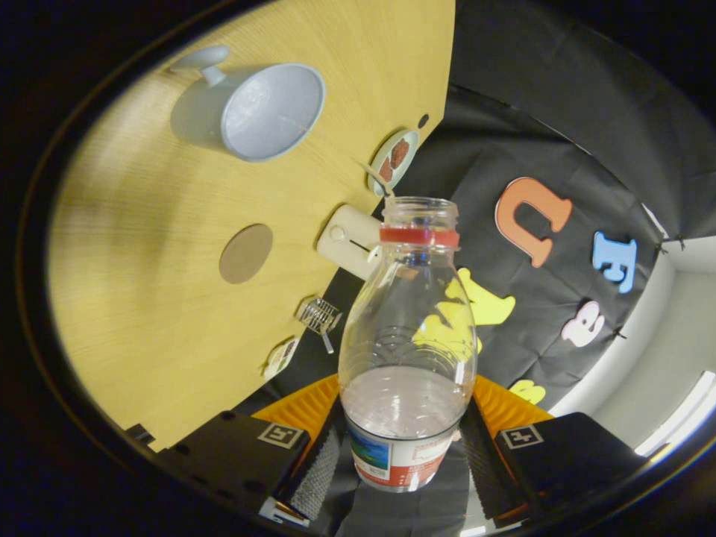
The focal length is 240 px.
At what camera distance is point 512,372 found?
83.2cm

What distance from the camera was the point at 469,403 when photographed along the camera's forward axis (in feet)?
0.287

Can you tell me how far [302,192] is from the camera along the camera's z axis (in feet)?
1.283

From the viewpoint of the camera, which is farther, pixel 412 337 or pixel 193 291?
pixel 193 291

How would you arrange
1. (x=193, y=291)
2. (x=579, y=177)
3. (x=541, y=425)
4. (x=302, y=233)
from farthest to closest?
1. (x=579, y=177)
2. (x=302, y=233)
3. (x=193, y=291)
4. (x=541, y=425)

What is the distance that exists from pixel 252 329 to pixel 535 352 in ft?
3.531

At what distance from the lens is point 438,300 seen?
8.7cm

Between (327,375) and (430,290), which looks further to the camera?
(327,375)

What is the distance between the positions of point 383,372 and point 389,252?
5.5 cm

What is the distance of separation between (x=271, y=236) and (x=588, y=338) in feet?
4.438

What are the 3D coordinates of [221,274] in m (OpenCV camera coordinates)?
(-0.212, 0.009, 0.334)

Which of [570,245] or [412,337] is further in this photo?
[570,245]

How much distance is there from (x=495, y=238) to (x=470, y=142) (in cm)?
42.7

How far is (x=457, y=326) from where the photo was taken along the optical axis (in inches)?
3.34

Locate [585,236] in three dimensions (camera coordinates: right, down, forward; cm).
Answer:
(92.6, -17.4, 67.6)

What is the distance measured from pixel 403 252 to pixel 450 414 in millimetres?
80

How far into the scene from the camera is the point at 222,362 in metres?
0.442

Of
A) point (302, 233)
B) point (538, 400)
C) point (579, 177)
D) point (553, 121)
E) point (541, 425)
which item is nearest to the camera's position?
point (541, 425)

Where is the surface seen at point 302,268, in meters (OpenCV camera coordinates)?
(-0.130, -0.002, 0.561)

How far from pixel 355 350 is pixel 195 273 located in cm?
29.5

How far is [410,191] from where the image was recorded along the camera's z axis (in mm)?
786

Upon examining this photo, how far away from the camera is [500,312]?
0.798 metres

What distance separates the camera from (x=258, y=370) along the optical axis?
64.6cm
